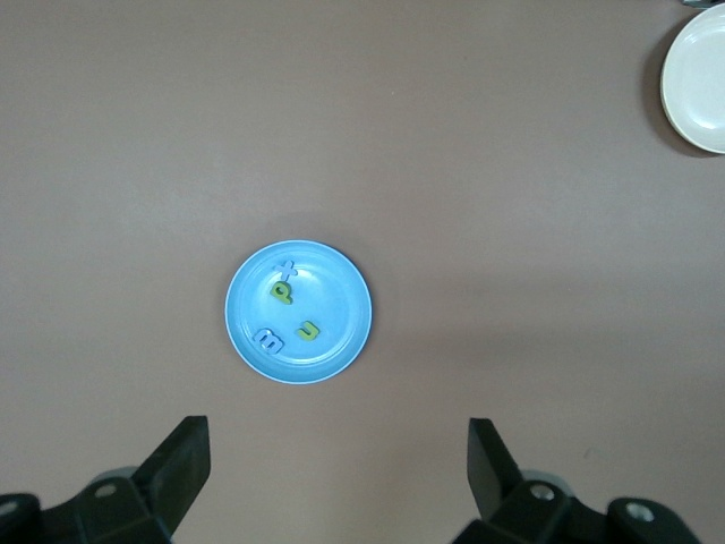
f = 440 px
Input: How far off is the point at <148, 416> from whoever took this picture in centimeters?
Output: 62.7 cm
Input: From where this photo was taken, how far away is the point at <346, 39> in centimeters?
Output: 59.4 cm
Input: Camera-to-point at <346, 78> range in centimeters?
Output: 59.8 cm
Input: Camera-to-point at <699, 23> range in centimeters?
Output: 59.1 cm
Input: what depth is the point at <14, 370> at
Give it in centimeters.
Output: 61.4 cm
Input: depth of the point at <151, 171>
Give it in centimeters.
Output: 59.9 cm
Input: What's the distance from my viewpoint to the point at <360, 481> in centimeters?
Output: 64.6 cm
